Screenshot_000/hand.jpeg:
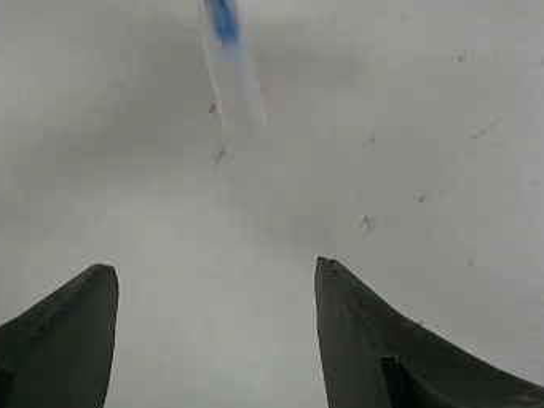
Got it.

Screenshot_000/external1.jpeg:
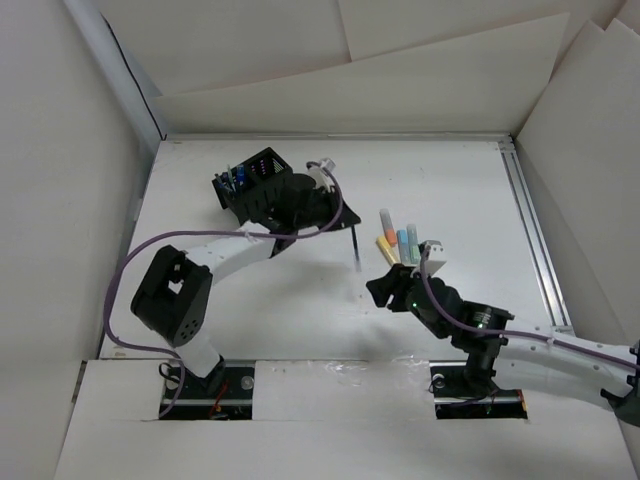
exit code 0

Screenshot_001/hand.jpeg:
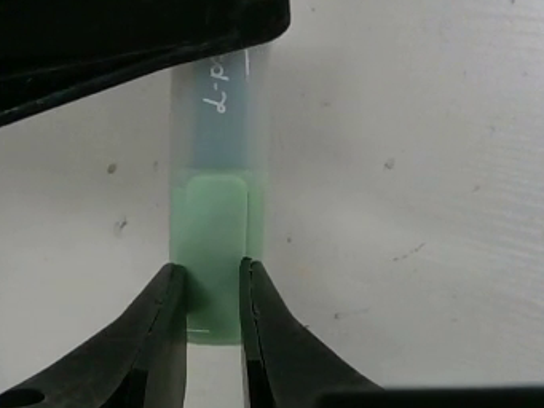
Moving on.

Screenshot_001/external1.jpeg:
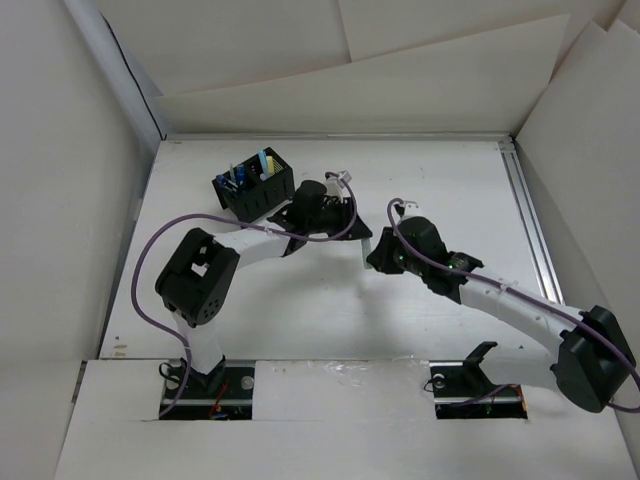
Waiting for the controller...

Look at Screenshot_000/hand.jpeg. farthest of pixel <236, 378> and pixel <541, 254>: pixel <236, 378>
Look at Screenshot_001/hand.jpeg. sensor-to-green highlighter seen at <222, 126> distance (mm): 142
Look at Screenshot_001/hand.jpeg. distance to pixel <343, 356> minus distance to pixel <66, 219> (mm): -50
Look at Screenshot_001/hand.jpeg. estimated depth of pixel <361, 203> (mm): 248
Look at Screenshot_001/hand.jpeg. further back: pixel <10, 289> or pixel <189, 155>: pixel <10, 289>
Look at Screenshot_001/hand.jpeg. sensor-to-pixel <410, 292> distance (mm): 243
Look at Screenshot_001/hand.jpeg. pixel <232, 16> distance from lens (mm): 129
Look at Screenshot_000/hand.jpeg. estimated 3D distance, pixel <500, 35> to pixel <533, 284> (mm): 104
